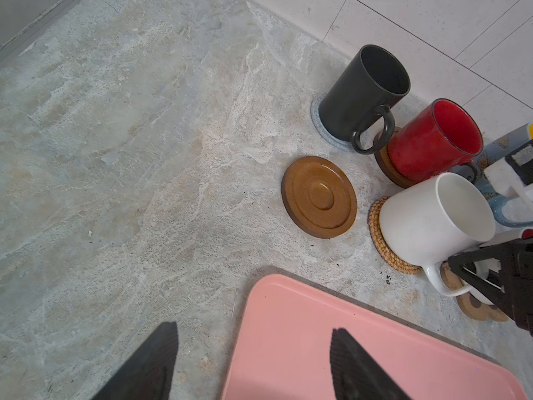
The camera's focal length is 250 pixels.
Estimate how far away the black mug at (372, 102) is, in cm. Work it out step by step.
Real span ≈ 9.0 cm
Edges: (339, 77), (393, 118)
Span in the image = √((393 - 339)² + (118 - 77)²) = 68 px
Distance = focal length × real span / span in the image = 250 × 9.0 / 68 = 33.1 cm
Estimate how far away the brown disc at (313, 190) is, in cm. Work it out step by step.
Real span ≈ 10.9 cm
Edges: (293, 162), (344, 231)
Span in the image = √((344 - 293)² + (231 - 162)²) = 86 px
Distance = focal length × real span / span in the image = 250 × 10.9 / 86 = 31.7 cm
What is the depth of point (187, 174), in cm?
29.9
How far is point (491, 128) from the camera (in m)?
0.569
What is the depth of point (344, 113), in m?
0.360
